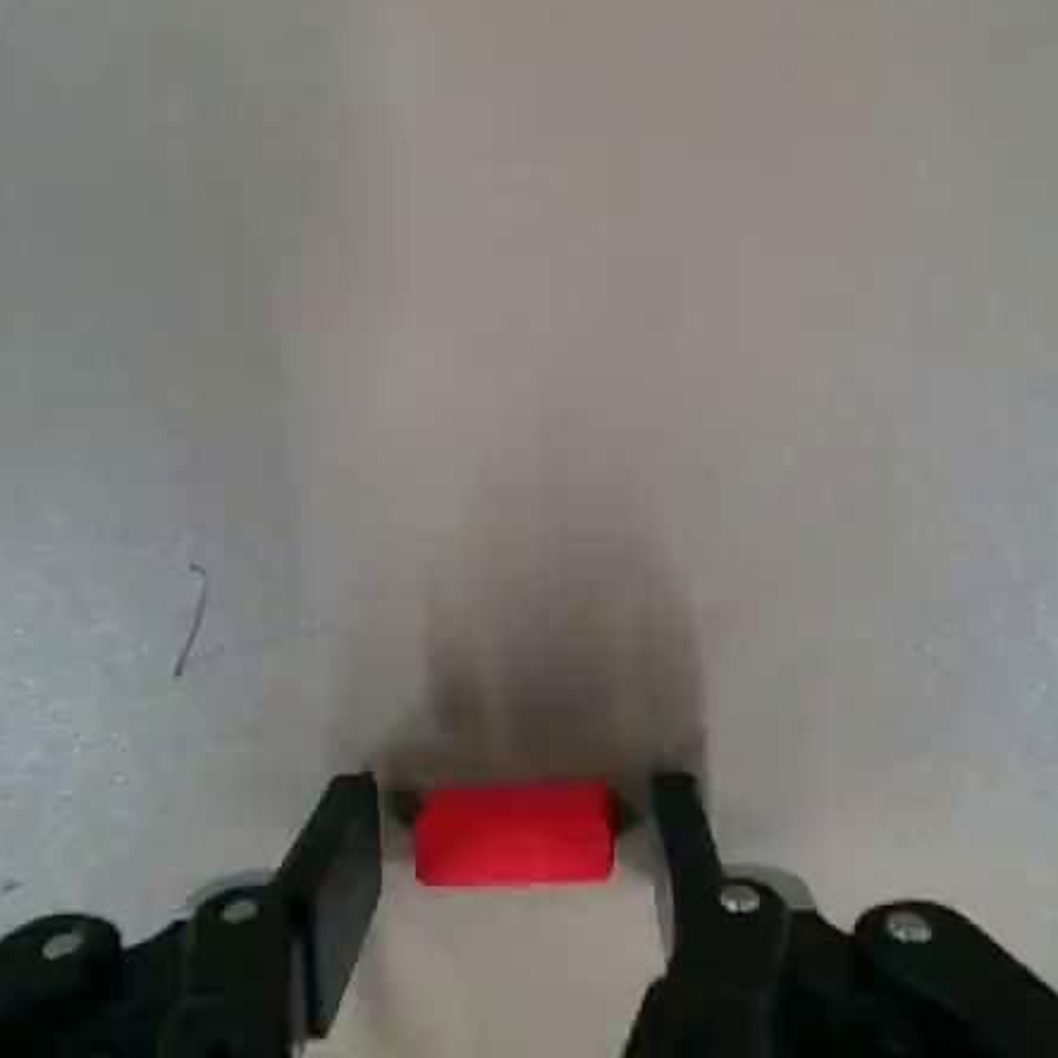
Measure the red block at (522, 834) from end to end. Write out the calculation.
Physical size ≈ 3.2 cm
Edges: (414, 834), (612, 834)
Apparent size = 612 - 414 = 198 px
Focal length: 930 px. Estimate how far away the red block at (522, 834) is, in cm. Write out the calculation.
Distance = focal length × physical size / apparent size = 930 × 3.2 / 198 = 15.0 cm
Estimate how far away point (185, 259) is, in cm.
14.8
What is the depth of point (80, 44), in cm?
14.4
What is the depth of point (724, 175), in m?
0.140
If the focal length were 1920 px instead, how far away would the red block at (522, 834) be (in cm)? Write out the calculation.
Distance = focal length × physical size / apparent size = 1920 × 3.2 / 198 = 31.0 cm
